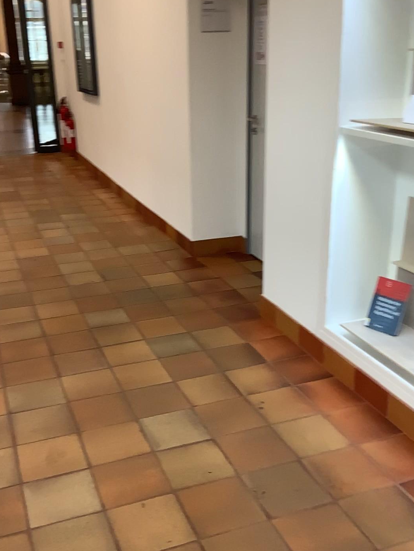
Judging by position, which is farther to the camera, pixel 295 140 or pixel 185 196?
pixel 185 196

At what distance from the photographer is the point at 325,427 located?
2.63 metres

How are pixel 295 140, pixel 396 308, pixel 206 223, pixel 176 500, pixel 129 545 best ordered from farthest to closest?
pixel 206 223 > pixel 295 140 > pixel 396 308 > pixel 176 500 > pixel 129 545

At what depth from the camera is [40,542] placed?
6.57 feet

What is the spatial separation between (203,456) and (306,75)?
72.2 inches

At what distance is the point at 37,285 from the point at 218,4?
2236mm

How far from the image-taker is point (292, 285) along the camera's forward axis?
134 inches

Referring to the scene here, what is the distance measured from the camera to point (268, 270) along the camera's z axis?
363 centimetres

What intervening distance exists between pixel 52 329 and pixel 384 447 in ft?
6.23

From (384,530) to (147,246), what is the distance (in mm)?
3265

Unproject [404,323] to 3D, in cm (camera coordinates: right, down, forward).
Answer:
(91, 22, 294)

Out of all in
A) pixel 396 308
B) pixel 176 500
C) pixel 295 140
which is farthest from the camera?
pixel 295 140

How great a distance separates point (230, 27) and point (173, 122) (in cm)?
93

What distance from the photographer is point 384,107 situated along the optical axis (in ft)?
9.25

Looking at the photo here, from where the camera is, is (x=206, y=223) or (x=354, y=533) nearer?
(x=354, y=533)

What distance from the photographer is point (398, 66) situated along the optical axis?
9.20ft

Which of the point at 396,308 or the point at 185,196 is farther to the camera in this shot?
the point at 185,196

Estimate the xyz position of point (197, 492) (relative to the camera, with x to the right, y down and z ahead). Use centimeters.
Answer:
(-3, 77, 225)

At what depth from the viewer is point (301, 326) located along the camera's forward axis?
345 centimetres

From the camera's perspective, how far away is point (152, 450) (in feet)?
8.12

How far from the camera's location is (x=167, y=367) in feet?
10.2

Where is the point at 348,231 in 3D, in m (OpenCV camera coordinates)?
(0.66, -0.20, 2.96)

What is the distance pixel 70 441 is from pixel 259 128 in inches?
110
